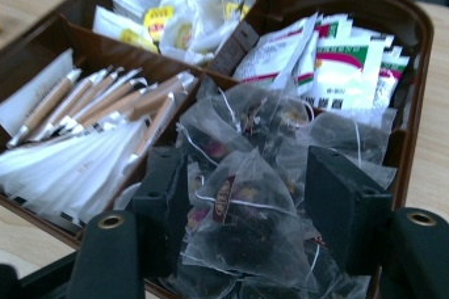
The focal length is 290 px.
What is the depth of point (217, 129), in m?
0.16
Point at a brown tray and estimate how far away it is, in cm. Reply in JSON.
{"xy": [384, 12], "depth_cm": 22.5}
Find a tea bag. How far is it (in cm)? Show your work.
Position in the image: (247, 236)
Edge pixels: (248, 273), (270, 168)
Apparent span = sqrt((270 - 248)^2 + (273 - 168)^2) = 107 px
Physical span: about 4.6 cm
Distance from the camera = focal length * physical span / apparent span = 290 * 4.6 / 107 = 12.5 cm
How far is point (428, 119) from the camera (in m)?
0.23
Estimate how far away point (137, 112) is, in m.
0.17
